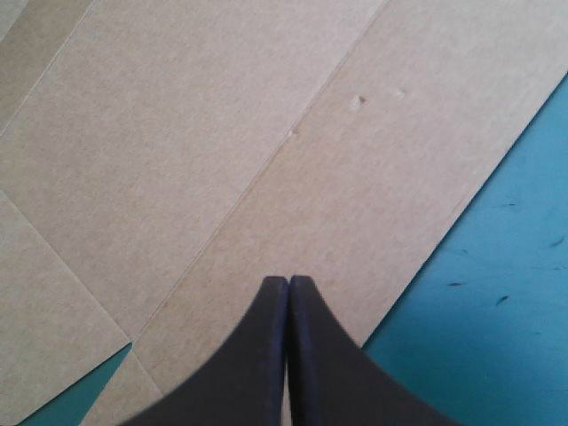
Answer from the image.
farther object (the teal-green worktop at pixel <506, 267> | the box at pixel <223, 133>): The box
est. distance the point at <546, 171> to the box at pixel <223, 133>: 16.8 cm
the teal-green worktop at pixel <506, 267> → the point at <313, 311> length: 12.8 cm
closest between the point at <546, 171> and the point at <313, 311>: The point at <313, 311>
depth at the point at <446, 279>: 19.7 cm
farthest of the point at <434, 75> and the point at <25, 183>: The point at <25, 183>
